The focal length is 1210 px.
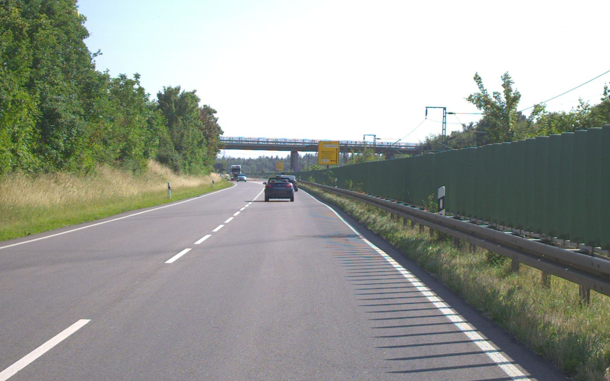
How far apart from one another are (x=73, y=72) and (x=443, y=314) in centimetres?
4712

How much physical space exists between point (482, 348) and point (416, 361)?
2.93 ft

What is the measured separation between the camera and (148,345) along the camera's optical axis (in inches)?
415

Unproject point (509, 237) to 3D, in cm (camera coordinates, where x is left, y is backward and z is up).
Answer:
(-264, -1567, -61)

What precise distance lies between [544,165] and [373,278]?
3.27 m

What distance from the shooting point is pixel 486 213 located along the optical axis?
20091mm

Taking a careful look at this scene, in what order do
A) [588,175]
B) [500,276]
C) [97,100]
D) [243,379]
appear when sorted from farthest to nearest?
[97,100] > [500,276] > [588,175] > [243,379]

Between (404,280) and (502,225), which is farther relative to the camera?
(502,225)

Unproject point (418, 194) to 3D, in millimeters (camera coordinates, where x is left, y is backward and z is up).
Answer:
(-2946, -31506, -118)

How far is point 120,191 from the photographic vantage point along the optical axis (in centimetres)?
5846

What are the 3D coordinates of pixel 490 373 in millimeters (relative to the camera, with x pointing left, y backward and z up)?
(-1424, -9301, -1389)

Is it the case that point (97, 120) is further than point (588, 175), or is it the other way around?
point (97, 120)

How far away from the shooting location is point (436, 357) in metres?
10.1

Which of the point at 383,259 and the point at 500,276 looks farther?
the point at 383,259

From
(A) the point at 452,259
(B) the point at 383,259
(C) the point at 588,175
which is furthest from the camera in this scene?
(B) the point at 383,259

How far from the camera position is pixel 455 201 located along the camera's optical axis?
22290 millimetres

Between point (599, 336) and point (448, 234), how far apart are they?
553 inches

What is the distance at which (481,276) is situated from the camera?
16.9 meters

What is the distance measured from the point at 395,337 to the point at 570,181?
3522 mm

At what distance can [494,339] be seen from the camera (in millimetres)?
11214

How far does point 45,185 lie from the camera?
4606 centimetres

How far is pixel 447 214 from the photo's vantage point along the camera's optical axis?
80.5ft

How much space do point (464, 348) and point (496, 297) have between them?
3451 millimetres
